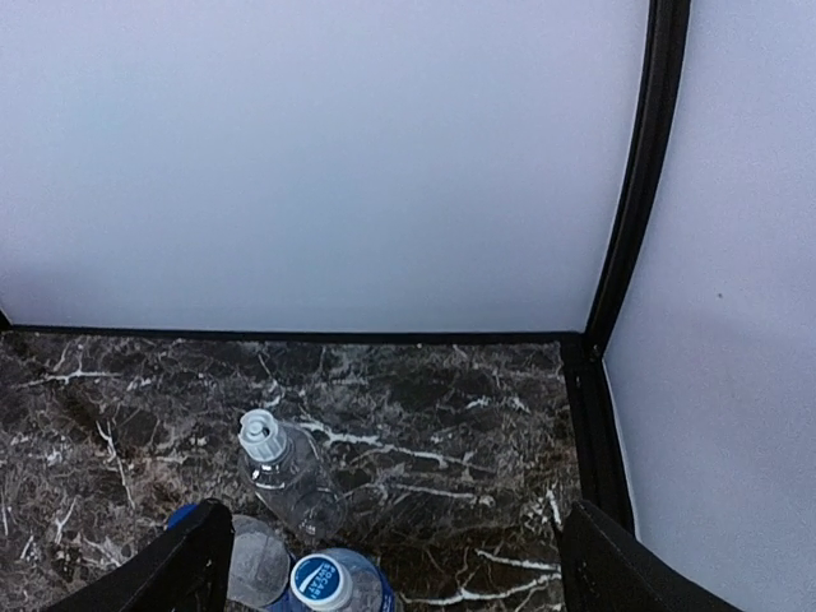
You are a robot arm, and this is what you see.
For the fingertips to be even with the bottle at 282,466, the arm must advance 0.17 meters.
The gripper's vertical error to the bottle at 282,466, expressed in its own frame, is 0.16 meters down.
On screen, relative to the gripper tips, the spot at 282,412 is higher.
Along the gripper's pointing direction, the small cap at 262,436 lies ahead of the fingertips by 0.16 meters.
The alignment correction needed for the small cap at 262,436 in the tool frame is 0.10 meters left and 0.12 meters down.
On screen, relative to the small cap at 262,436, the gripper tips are lower.
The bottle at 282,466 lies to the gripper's left.
